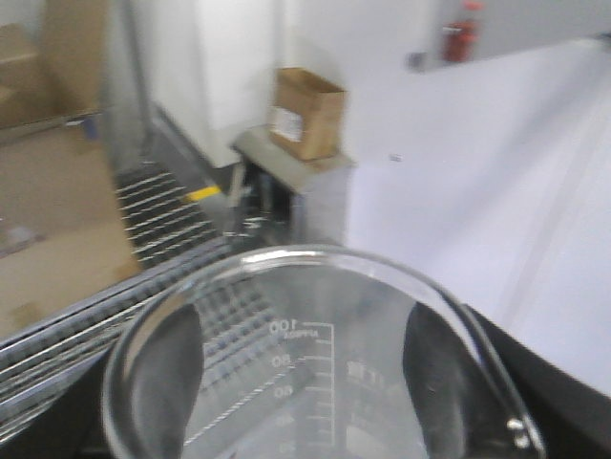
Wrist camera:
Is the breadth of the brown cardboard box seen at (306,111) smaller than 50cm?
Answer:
Yes.
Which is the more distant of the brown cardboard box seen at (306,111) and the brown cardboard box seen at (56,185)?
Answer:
The brown cardboard box seen at (306,111).
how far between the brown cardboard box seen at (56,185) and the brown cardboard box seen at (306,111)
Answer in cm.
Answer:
Approx. 65.5cm.
